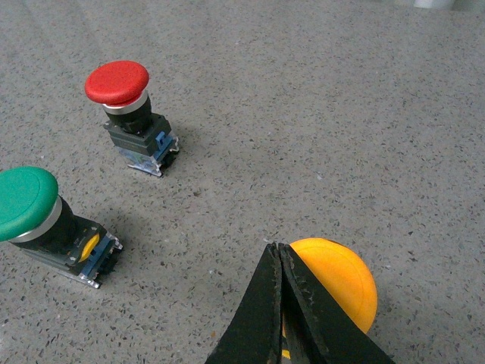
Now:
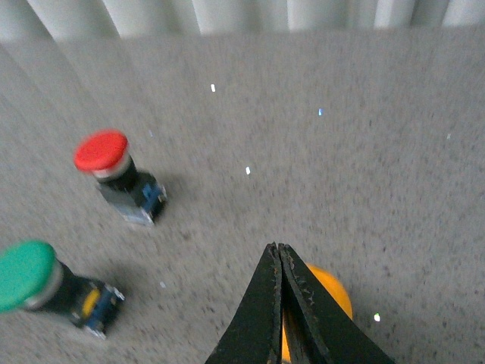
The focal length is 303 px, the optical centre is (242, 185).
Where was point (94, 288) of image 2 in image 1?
[94, 232]
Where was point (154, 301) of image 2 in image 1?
[156, 257]
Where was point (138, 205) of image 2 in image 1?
[148, 153]
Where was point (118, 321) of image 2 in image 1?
[114, 273]
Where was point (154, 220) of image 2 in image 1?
[163, 172]
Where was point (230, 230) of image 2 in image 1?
[246, 193]
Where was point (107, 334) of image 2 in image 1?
[101, 283]
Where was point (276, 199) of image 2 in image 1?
[298, 167]
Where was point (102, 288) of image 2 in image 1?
[102, 234]
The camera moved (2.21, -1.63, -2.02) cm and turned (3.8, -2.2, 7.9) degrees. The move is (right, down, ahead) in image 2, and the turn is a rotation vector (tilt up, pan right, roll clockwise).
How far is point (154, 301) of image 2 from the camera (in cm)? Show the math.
Match in image 1: (156, 257)
Lens distortion: small
With the camera's turn undone = (156, 257) rotated by (-3.8, 2.2, -7.9) degrees = (179, 288)
Disparity in x = 179 - 154 = 25 px
Pixels from centre = 179 - 242 = -63 px
Depth = (focal length × move right - pixels from centre × move ahead) / disparity = (303 × 2.21 - (-63) × (-2.02)) / 25 = (669.63 - 127.26) / 25 = 542.37 / 25 = 21.7 cm
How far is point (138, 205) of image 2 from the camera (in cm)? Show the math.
Match in image 1: (148, 153)
Lens distortion: small
With the camera's turn undone = (148, 153) rotated by (-3.8, 2.2, -7.9) degrees = (159, 186)
Disparity in x = 159 - 138 = 21 px
Pixels from centre = 159 - 242 = -83 px
Depth = (focal length × move right - pixels from centre × move ahead) / disparity = (303 × 2.21 - (-83) × (-2.02)) / 21 = (669.63 - 167.66) / 21 = 501.97 / 21 = 23.9 cm
